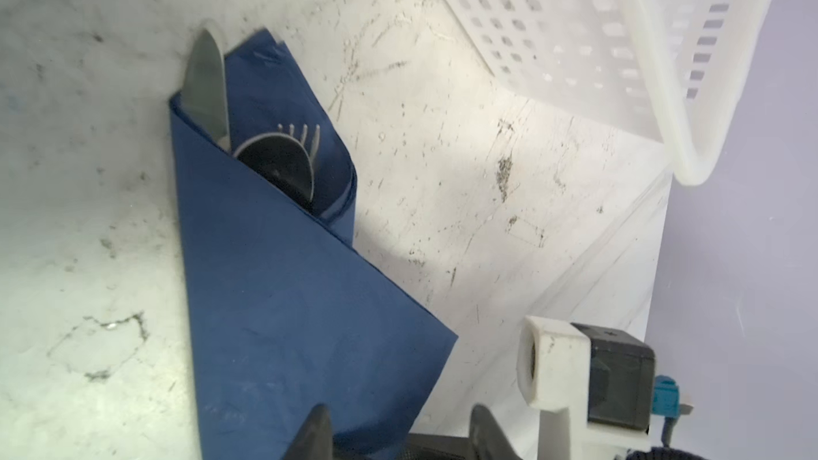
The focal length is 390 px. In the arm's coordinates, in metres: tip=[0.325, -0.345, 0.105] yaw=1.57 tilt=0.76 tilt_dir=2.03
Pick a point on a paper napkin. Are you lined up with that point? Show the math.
Paper napkin: at (281, 297)
Going straight down, the gripper lands at: (269, 319)
Offset right in the picture: about 0.004 m
Offset up in the picture: about 0.007 m
Picture right, in the arm's axes = (cos(yaw), sin(yaw)) = (cos(1.57), sin(1.57)) = (0.001, 1.000)
Picture up, in the arm's axes = (-sin(yaw), cos(yaw)) = (-1.000, 0.001)
Move = offset right * picture right + offset up * picture up = 0.004 * (0.001, 1.000) + 0.007 * (-1.000, 0.001) = (-0.007, 0.004) m
Target = tip + move = (0.325, -0.345) + (-0.007, 0.004) = (0.318, -0.341) m
Length of the move = sqrt((-0.007)^2 + 0.004^2) = 0.008 m
Lined up (within 0.02 m)? 0.008 < 0.02, so yes
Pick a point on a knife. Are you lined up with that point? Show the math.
Knife: at (206, 86)
Going straight down, the gripper lands at: (269, 319)
Offset right in the picture: about -0.017 m
Offset up in the picture: about 0.082 m
Picture right, in the arm's axes = (cos(yaw), sin(yaw)) = (cos(1.57), sin(1.57)) = (0.001, 1.000)
Picture up, in the arm's axes = (-sin(yaw), cos(yaw)) = (-1.000, 0.001)
Move = offset right * picture right + offset up * picture up = -0.017 * (0.001, 1.000) + 0.082 * (-1.000, 0.001) = (-0.082, -0.017) m
Target = tip + move = (0.325, -0.345) + (-0.082, -0.017) = (0.243, -0.362) m
Length of the move = sqrt((-0.082)^2 + (-0.017)^2) = 0.084 m
Lined up (within 0.02 m)? 0.084 >= 0.02, so no
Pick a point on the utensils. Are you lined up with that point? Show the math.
Utensils: at (281, 153)
Going straight down, the gripper lands at: (269, 319)
Offset right in the picture: about 0.006 m
Offset up in the picture: about 0.060 m
Picture right, in the arm's axes = (cos(yaw), sin(yaw)) = (cos(1.57), sin(1.57)) = (0.001, 1.000)
Picture up, in the arm's axes = (-sin(yaw), cos(yaw)) = (-1.000, 0.001)
Move = offset right * picture right + offset up * picture up = 0.006 * (0.001, 1.000) + 0.060 * (-1.000, 0.001) = (-0.060, 0.006) m
Target = tip + move = (0.325, -0.345) + (-0.060, 0.006) = (0.265, -0.339) m
Length of the move = sqrt((-0.060)^2 + 0.006^2) = 0.060 m
Lined up (within 0.02 m)? 0.060 >= 0.02, so no
